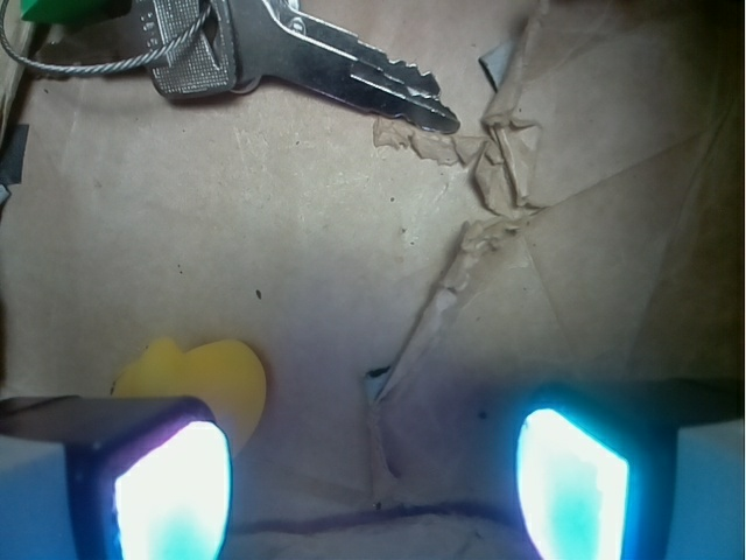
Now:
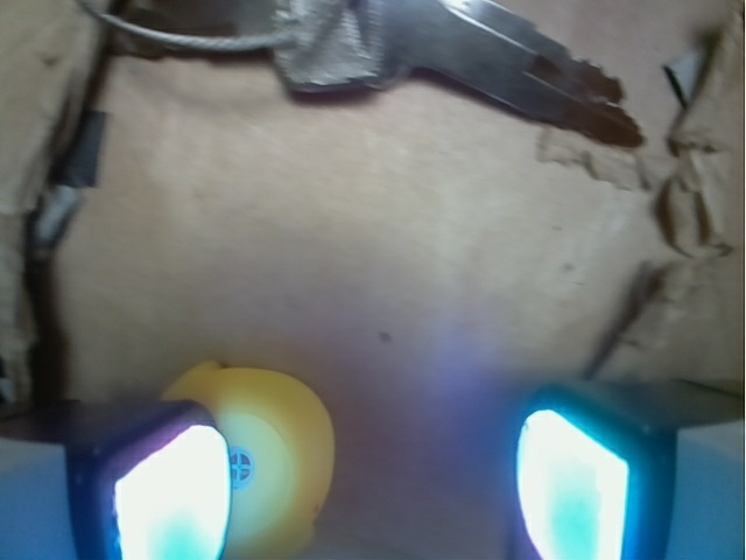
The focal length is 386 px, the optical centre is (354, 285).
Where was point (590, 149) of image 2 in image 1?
[414, 134]
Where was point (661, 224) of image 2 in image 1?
[476, 191]
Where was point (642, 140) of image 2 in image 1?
[455, 124]
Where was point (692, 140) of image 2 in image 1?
[497, 120]
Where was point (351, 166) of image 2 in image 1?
[222, 156]
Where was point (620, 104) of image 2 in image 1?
[434, 96]
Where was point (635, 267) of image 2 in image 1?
[458, 228]
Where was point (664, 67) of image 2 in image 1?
[479, 59]
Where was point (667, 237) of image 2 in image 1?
[482, 202]
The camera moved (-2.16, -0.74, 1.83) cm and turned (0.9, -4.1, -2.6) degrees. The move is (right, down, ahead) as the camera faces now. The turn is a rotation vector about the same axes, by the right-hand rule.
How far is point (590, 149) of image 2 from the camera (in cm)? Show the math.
Match in image 1: (414, 134)
Lens distortion: too large to triangulate
Depth by eye ~ 6.7 cm
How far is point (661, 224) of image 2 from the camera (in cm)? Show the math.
Match in image 1: (476, 191)
Lens distortion: too large to triangulate
Depth by eye ~ 6.7 cm
